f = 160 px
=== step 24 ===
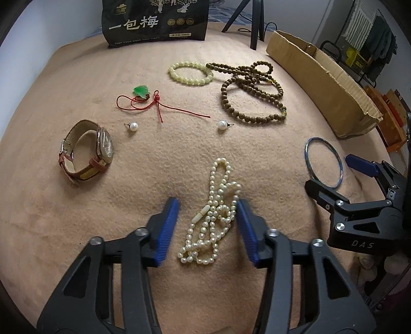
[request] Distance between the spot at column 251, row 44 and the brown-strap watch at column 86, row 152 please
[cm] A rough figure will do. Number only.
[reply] 39
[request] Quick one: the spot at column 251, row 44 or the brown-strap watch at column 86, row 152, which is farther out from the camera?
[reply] spot at column 251, row 44
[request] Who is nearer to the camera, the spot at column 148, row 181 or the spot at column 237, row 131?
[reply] spot at column 148, row 181
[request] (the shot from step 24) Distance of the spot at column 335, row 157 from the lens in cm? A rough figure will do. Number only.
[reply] 16
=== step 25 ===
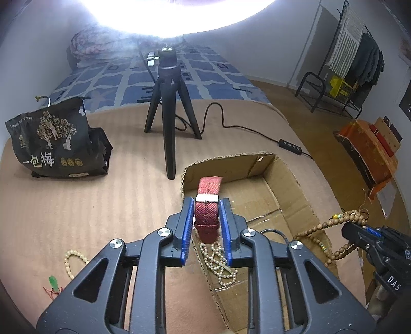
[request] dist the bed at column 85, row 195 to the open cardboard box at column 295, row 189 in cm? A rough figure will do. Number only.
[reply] 35
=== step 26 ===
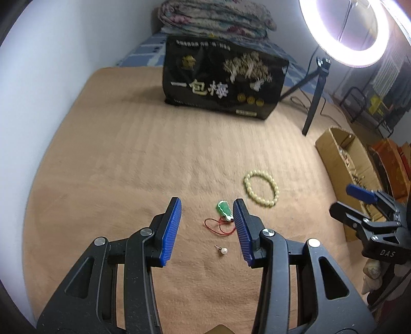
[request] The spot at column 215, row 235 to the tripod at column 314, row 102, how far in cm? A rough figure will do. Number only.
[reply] 36
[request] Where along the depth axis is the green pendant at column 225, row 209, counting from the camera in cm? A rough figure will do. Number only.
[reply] 21
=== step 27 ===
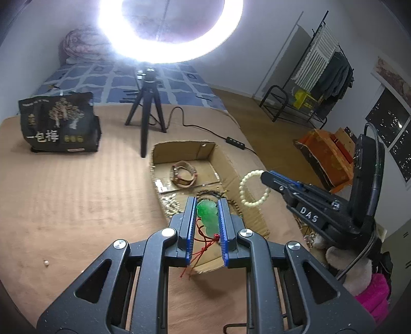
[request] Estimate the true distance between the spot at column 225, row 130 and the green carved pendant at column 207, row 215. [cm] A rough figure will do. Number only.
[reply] 48
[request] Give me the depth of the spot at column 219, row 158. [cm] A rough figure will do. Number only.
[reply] 38
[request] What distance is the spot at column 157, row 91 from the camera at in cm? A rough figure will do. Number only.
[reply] 32
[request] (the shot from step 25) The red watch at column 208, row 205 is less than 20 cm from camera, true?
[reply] Yep.
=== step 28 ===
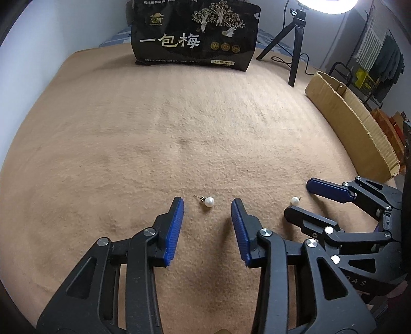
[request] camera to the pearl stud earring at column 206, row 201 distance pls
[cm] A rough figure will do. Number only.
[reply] 13
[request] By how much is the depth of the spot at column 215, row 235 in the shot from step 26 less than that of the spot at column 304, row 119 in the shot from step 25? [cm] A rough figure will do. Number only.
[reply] 101
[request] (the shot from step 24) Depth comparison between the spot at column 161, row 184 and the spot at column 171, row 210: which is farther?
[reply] spot at column 161, row 184
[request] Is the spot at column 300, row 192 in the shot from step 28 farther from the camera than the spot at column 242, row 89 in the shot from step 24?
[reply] Nope.
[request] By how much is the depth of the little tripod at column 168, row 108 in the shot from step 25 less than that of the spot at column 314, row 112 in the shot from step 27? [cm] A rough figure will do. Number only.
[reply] 173
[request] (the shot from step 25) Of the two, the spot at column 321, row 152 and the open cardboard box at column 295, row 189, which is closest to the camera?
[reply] open cardboard box at column 295, row 189
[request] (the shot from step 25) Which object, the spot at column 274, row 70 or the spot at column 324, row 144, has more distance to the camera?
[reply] spot at column 274, row 70
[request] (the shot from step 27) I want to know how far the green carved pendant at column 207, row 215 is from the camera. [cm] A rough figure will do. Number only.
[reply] 11
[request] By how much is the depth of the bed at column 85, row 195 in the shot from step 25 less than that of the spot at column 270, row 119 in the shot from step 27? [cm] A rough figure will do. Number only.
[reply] 152
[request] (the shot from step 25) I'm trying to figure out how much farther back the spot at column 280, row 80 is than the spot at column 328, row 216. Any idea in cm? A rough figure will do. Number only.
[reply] 133
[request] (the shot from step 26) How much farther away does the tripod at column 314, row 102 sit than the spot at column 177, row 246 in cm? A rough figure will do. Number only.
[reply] 12
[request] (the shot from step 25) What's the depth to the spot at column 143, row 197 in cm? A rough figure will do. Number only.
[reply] 23
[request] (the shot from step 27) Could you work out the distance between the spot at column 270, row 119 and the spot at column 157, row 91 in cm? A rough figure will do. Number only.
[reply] 170
